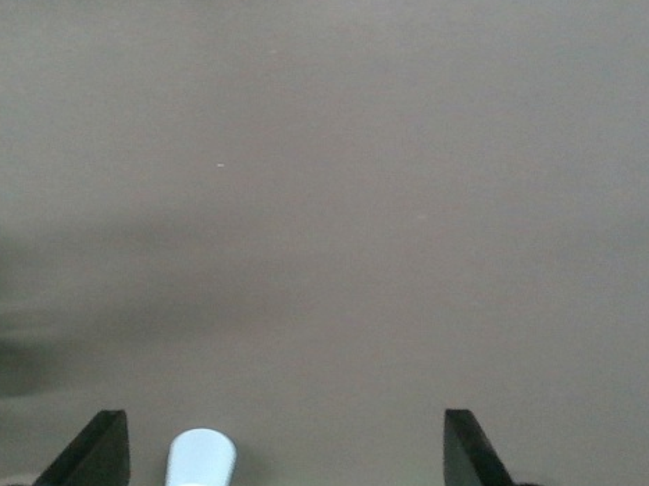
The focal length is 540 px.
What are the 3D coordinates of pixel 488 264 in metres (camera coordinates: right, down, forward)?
(0.182, 0.024, 0.602)

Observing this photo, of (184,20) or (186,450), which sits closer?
(184,20)

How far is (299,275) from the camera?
586mm

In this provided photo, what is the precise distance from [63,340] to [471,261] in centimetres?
46.0

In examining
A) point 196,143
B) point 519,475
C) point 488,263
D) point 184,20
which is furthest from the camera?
point 519,475

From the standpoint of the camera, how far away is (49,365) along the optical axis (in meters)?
0.594

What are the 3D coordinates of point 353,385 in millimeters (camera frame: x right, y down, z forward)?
(34, 168, 638)

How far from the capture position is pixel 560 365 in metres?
0.654

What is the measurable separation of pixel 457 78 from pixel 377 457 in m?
0.460

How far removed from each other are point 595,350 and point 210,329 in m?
0.457

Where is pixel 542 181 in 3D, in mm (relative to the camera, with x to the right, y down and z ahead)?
(231, -66, 575)

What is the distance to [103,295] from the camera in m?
0.572

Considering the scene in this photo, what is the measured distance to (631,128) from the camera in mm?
564

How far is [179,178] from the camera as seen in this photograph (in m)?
0.539

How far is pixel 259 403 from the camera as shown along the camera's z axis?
0.635 metres

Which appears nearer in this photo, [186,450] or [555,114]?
[555,114]

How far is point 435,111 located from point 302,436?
410 millimetres

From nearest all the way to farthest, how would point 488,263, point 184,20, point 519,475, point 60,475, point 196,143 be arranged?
point 60,475 < point 184,20 < point 196,143 < point 488,263 < point 519,475

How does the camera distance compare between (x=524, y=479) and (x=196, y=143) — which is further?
(x=524, y=479)

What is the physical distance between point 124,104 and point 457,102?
0.327m

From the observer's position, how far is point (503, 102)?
543mm

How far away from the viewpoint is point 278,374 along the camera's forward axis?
2.048 feet

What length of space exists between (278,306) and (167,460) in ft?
0.810
